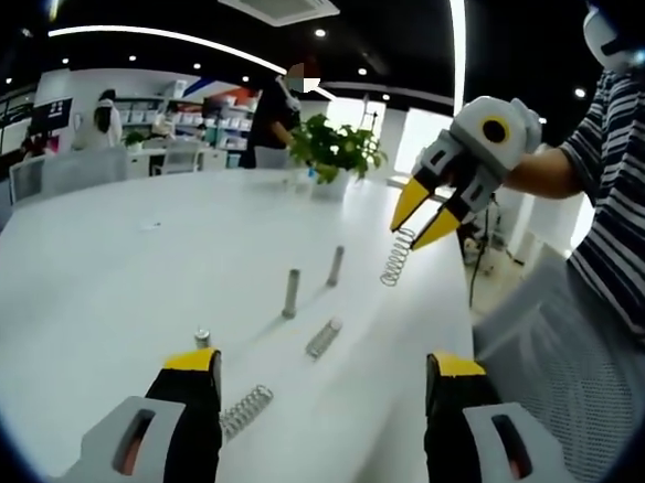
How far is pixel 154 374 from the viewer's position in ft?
0.45

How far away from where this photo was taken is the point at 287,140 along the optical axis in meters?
1.35

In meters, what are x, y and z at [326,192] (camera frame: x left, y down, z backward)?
(-0.014, -0.184, -0.864)

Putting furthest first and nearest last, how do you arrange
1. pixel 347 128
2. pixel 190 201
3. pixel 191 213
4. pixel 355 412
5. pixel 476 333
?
pixel 347 128, pixel 190 201, pixel 191 213, pixel 476 333, pixel 355 412

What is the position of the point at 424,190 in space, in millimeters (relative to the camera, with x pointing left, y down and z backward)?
(-86, -44, -180)

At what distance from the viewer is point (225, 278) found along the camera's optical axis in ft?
0.98

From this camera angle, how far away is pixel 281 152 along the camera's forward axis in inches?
55.12

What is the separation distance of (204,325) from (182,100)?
5.16 m

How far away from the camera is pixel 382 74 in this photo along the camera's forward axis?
3.66 metres

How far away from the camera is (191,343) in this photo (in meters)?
0.19

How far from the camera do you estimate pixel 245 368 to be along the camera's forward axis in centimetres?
17.8

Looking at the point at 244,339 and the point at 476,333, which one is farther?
the point at 476,333

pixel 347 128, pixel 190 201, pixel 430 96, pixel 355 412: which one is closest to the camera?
pixel 355 412

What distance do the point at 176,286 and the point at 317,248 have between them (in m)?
0.27

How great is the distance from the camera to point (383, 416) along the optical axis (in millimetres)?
153

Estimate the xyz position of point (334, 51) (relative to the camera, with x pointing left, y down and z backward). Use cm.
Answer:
(-18.1, -343.5, -318.1)

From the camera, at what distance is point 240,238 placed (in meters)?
0.42

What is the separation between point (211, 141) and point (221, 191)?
3403 millimetres

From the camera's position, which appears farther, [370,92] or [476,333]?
[370,92]

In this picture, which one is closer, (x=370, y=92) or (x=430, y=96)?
(x=430, y=96)

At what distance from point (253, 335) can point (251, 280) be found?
102 millimetres

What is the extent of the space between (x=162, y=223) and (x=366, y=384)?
476 millimetres

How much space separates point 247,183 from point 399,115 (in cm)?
465.0
